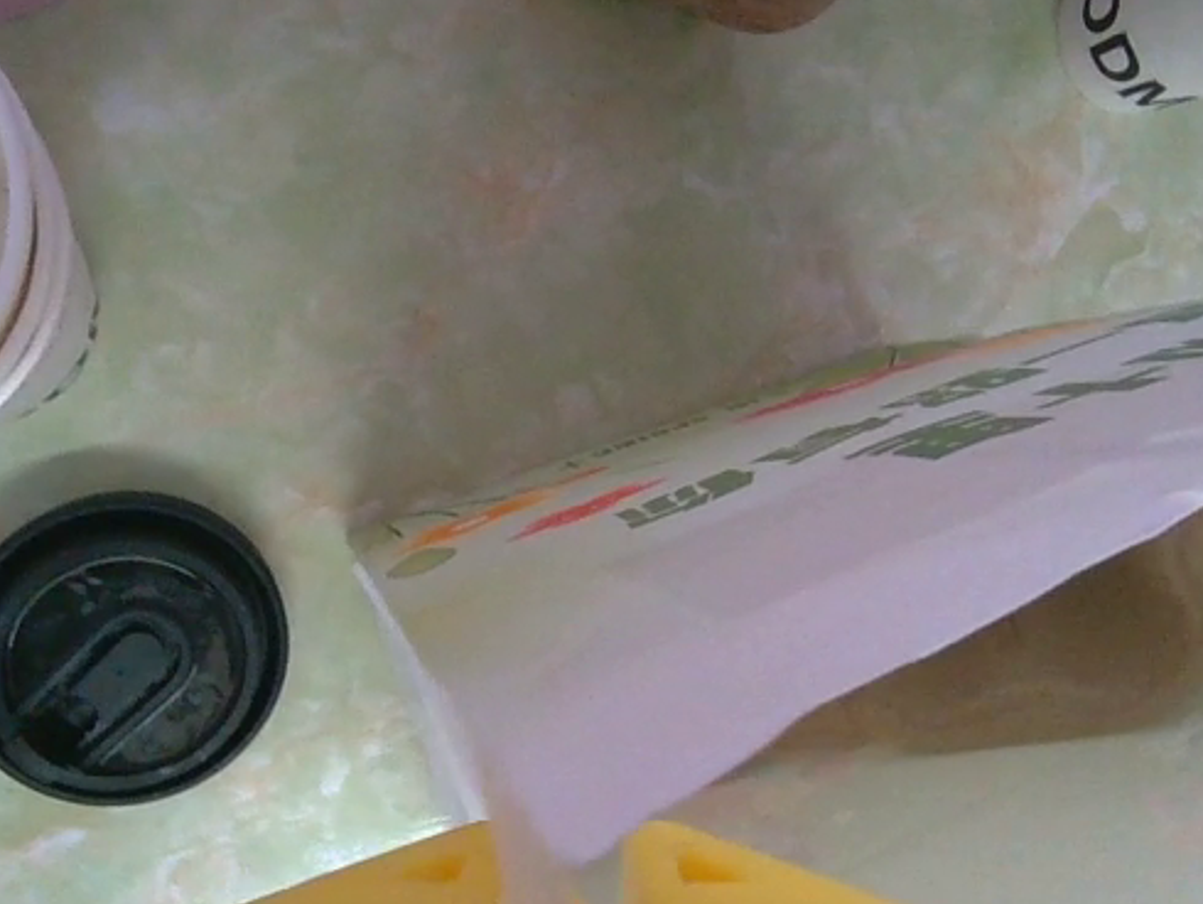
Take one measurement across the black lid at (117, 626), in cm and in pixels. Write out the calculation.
Real span ≈ 8.7 cm
Endpoints: (117, 494), (117, 802)
Span in the image = 802 - 494 = 308 px
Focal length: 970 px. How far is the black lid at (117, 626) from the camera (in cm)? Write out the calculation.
Depth = focal length × real span / span in the image = 970 × 8.7 / 308 = 27.4 cm
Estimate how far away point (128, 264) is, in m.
0.286
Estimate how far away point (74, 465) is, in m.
0.285
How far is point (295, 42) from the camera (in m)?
0.296
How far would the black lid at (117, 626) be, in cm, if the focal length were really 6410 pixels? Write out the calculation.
Depth = focal length × real span / span in the image = 6410 × 8.7 / 308 = 181.1 cm
